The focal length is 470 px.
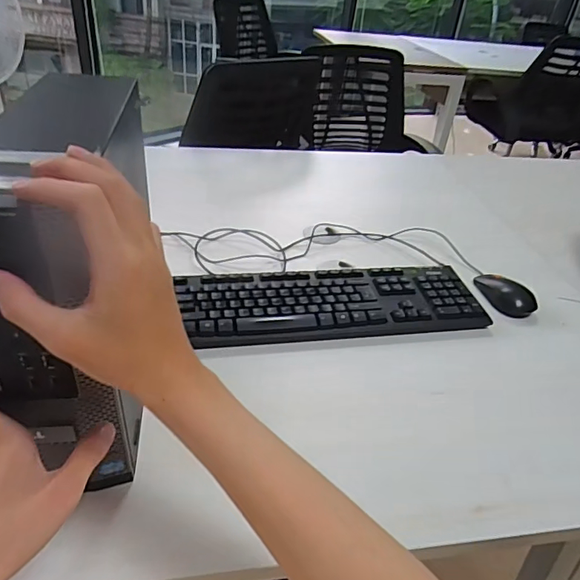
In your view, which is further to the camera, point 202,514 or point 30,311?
point 202,514

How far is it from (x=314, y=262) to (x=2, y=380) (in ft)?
1.730

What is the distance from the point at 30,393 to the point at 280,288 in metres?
0.380

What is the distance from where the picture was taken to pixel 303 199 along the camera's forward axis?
1.110 meters

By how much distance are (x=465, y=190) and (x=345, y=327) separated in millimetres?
745

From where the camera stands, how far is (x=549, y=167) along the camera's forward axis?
132.3 cm

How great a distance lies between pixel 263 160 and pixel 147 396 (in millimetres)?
1046

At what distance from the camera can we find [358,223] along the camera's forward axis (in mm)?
1012

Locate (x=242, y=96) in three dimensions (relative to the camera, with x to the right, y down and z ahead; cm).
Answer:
(-12.4, -50.9, 125.0)

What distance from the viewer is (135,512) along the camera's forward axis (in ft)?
1.412

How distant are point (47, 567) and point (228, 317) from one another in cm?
32.5

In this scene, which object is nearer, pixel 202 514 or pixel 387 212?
pixel 202 514

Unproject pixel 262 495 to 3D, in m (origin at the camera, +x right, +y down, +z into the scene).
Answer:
(-0.016, 0.121, 0.279)

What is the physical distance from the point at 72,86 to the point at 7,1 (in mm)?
1722

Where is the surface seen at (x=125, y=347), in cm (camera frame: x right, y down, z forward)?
(-9.9, 3.5, 28.6)

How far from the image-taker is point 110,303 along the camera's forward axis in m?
0.278

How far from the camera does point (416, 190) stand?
3.968 ft

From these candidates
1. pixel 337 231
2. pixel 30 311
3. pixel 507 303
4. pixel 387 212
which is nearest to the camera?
pixel 30 311

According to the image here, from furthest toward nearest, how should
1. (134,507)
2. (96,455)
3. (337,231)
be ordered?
1. (337,231)
2. (134,507)
3. (96,455)

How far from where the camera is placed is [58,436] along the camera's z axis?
1.281 feet

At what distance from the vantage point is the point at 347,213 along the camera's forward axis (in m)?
1.072

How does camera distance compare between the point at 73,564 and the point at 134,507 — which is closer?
the point at 73,564

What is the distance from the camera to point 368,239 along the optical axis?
882 mm
